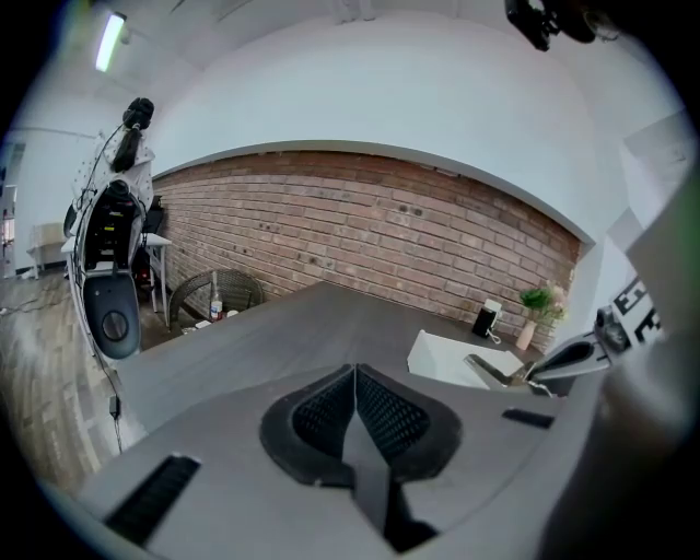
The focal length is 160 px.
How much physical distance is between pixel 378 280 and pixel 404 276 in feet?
0.401

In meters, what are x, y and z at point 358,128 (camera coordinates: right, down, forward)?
(0.024, -0.673, 0.573)

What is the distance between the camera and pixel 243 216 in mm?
930

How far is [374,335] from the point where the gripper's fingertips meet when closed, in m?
0.339

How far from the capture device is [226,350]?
0.772ft

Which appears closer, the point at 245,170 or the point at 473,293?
the point at 473,293

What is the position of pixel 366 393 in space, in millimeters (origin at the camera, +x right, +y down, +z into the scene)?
(9, 70, 91)

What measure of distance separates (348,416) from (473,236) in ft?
2.810

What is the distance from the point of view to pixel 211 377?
175 millimetres

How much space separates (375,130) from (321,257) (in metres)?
0.652

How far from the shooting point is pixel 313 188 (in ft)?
2.625

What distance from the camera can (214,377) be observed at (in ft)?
0.582

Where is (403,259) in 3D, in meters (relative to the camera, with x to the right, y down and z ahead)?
(0.237, -0.100, 0.753)

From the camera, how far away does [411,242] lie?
0.732 m

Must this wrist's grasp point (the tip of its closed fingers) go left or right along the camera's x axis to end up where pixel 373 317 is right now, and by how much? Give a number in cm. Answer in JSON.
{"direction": "right", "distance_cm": 6.2}

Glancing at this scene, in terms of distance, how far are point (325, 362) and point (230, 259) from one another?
112.5cm

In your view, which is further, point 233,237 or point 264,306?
point 233,237

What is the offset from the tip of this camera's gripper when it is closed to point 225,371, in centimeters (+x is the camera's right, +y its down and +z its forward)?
(-20.2, 8.5, 8.7)

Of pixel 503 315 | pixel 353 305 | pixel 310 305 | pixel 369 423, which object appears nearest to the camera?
pixel 369 423

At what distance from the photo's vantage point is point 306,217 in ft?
2.727

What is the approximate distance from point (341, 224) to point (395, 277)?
370 millimetres

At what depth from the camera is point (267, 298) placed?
96.2 centimetres

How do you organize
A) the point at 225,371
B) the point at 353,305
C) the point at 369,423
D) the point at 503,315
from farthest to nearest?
the point at 503,315 → the point at 353,305 → the point at 225,371 → the point at 369,423

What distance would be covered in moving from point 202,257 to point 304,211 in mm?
1033

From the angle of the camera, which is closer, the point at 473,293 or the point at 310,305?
the point at 310,305

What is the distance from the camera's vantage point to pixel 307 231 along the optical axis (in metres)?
0.841

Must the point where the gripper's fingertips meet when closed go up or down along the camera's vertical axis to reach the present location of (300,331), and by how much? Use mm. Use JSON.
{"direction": "down", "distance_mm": 65}
